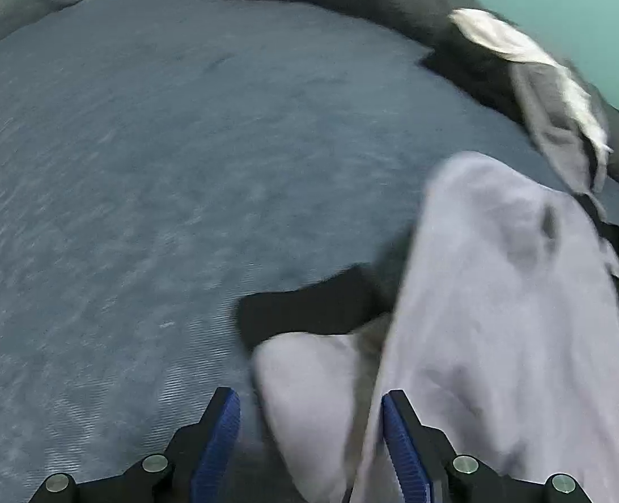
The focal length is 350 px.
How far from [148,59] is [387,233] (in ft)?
1.173

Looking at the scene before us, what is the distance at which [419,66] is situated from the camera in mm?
592

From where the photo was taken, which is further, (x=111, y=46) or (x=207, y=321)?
(x=111, y=46)

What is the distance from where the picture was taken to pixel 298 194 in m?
0.288

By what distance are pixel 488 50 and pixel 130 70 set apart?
25.90 inches

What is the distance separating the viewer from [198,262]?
221mm

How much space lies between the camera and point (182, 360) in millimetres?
181

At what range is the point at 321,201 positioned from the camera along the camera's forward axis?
0.291 m

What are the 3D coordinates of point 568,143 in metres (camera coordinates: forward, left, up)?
(0.567, -0.533, 0.249)

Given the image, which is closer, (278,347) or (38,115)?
(278,347)

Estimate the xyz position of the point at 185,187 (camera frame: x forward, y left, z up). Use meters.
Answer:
(0.256, 0.094, 0.050)

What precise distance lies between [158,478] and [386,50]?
706mm

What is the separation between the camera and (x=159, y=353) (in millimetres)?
179

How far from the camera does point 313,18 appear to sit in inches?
23.56

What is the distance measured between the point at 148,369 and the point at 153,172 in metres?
0.157

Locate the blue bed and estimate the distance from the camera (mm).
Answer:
(81,228), 208 mm

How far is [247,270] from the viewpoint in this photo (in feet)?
0.753

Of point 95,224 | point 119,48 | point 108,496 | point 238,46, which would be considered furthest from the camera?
point 238,46
